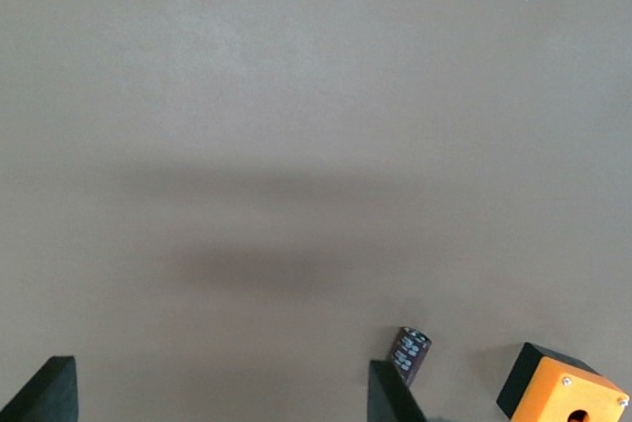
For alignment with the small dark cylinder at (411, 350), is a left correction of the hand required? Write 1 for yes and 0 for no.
0
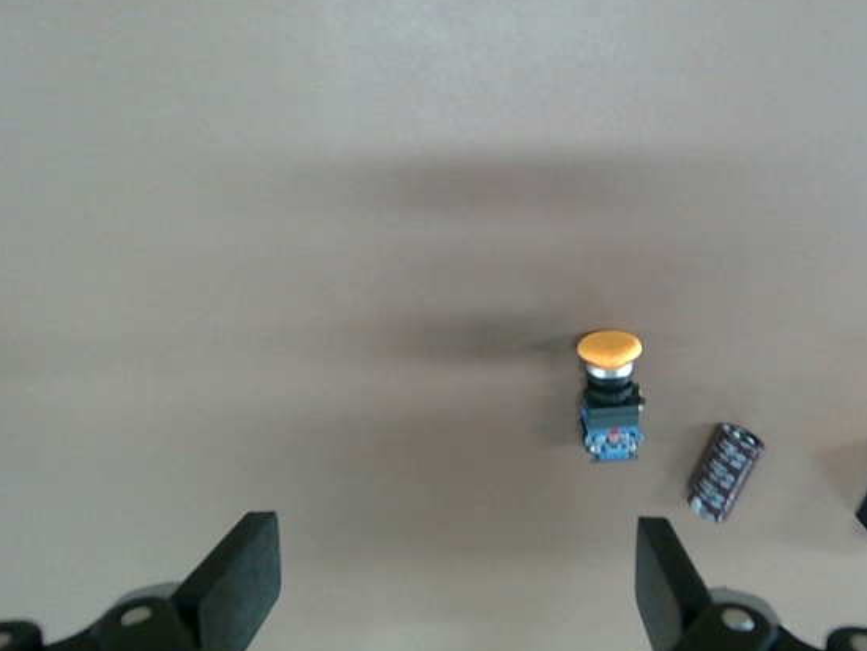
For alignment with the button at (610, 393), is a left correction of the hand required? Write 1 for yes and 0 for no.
0
